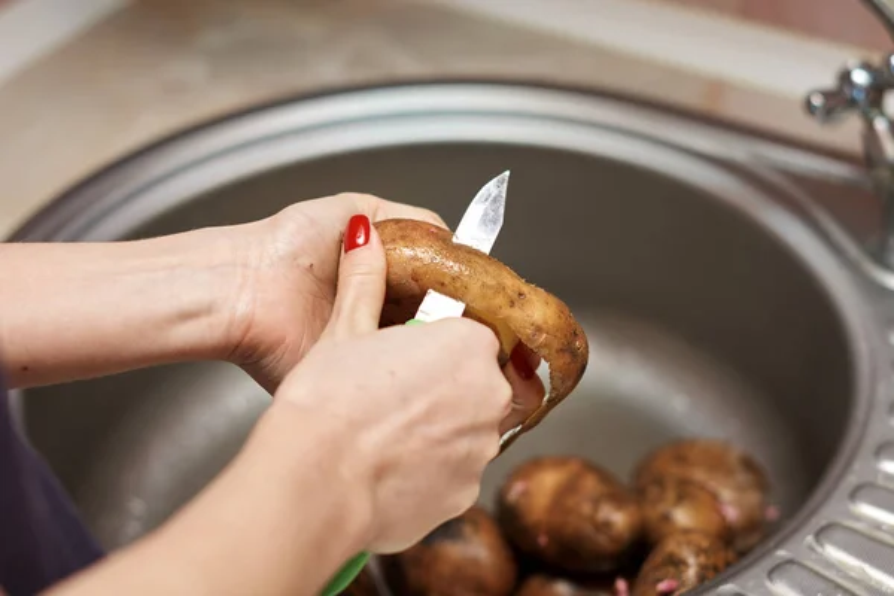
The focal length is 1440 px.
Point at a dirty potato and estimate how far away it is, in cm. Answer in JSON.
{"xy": [569, 514], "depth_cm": 69.7}
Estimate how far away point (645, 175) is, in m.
0.803
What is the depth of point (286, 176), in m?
0.817
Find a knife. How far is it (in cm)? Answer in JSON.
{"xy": [474, 237], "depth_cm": 58.7}
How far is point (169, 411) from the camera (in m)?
0.821
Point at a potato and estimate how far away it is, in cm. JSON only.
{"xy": [483, 303], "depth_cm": 56.3}
